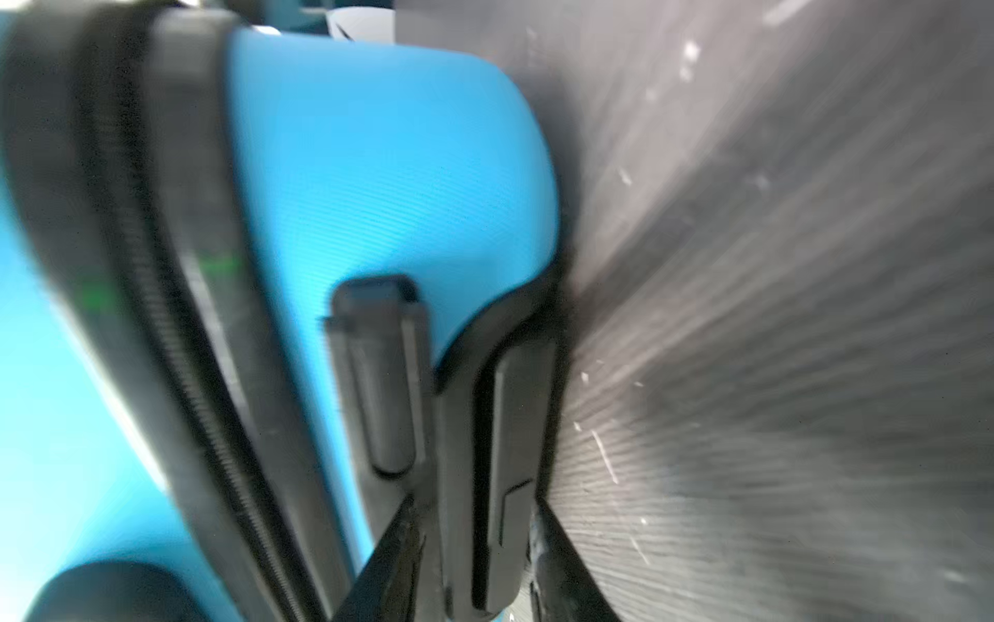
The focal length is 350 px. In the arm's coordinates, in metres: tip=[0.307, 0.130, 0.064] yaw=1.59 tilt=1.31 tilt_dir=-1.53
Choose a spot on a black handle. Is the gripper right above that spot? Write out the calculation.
Black handle: pixel (516, 425)
Spot straight below the gripper: (625, 469)
Error right in the picture: about -0.020 m
Error up in the picture: about 0.005 m
Picture right, in the arm's axes = (cos(yaw), sin(yaw)) = (cos(1.59), sin(1.59)) = (-0.019, 1.000)
Picture up, in the arm's axes = (-sin(yaw), cos(yaw)) = (-1.000, -0.019)
Move = error right * picture right + error up * picture up = -0.020 * (-0.019, 1.000) + 0.005 * (-1.000, -0.019) = (-0.005, -0.020) m
Target = tip + move = (0.307, 0.130) + (-0.005, -0.020) = (0.302, 0.110) m
Distance to move = sqrt((-0.005)^2 + (-0.020)^2) = 0.021 m
Lined up (within 0.02 m)? 0.021 >= 0.02, so no
